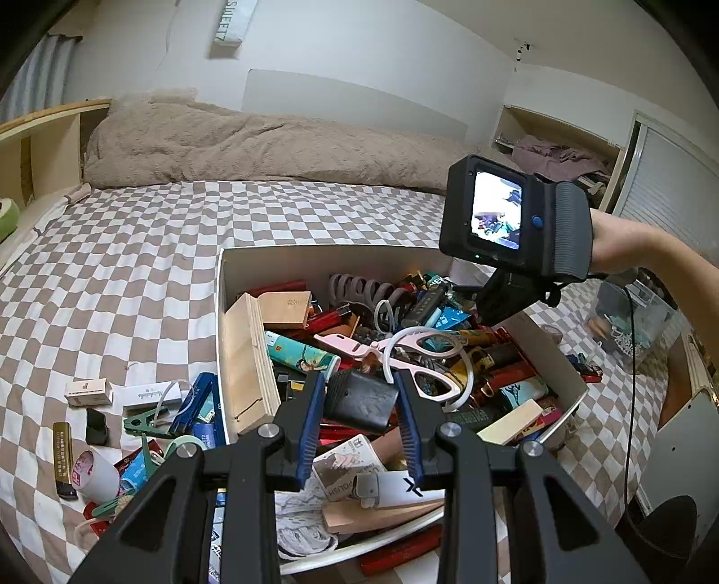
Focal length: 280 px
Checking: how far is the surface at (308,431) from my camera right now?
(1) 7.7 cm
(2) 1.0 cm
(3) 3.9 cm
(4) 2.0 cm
1
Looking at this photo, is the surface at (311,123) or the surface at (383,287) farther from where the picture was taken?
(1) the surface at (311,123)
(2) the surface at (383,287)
1
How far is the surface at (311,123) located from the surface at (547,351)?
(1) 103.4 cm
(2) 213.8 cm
1
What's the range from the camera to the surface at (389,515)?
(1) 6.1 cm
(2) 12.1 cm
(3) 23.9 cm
2
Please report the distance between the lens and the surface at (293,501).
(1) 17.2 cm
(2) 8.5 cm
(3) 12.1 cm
3
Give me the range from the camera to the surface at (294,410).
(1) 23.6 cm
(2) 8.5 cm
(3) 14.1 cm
2
